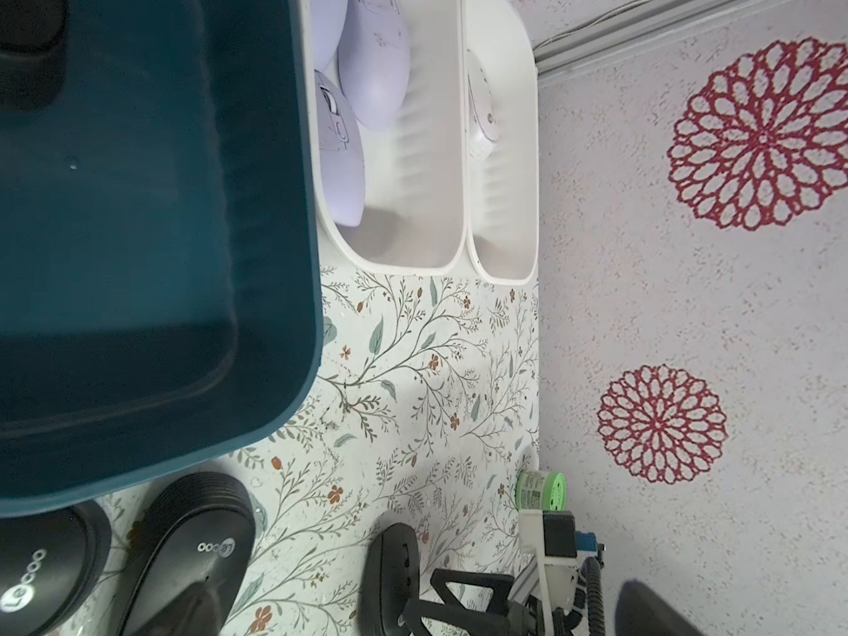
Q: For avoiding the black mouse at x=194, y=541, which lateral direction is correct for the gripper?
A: Right
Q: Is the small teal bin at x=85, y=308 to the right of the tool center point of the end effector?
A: No
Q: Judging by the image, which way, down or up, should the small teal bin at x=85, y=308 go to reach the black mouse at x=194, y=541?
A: Down
